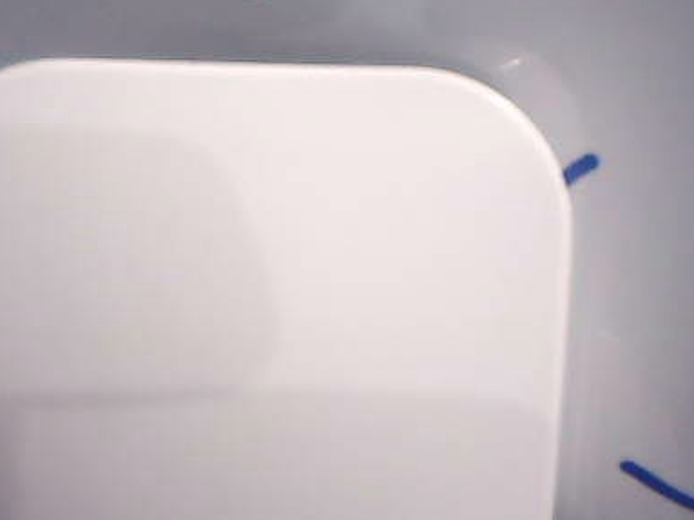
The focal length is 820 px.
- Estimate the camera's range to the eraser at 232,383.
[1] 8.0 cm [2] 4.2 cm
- 1
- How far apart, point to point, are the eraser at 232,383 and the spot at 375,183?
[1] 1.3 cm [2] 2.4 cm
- 2
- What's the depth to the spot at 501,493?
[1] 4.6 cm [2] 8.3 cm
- 2
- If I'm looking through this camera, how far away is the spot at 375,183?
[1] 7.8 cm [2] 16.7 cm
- 1
